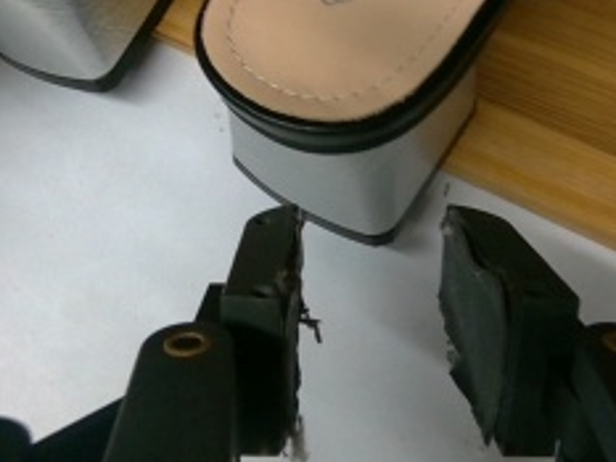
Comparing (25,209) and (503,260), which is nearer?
(503,260)

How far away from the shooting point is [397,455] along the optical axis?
0.141 meters

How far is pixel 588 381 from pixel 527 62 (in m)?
0.119

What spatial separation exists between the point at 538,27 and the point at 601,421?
0.134 metres

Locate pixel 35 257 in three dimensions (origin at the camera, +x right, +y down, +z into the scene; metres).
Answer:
(-0.081, 0.008, 0.173)

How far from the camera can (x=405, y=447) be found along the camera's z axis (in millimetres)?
141

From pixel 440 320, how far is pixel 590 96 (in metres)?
0.075

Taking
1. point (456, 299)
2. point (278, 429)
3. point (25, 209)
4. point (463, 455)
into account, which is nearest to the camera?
point (278, 429)

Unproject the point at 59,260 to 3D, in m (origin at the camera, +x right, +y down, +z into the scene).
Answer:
(-0.073, 0.008, 0.171)

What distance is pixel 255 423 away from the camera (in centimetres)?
7.3

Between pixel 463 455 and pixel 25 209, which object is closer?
pixel 463 455

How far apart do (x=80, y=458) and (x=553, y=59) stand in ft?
0.513

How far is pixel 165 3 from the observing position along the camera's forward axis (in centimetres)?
18.1

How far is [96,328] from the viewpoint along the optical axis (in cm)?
16.3

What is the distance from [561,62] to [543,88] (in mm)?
10

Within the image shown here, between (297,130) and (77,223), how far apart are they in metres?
0.100

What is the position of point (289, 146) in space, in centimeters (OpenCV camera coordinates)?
(-0.3, -1.6, 10.7)

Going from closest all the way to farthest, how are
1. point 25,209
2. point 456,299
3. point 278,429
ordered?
point 278,429, point 456,299, point 25,209

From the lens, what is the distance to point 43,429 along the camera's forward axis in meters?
0.157

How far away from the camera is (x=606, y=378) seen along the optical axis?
0.065m

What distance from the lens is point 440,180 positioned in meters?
0.160

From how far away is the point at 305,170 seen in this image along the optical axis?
4.83 inches
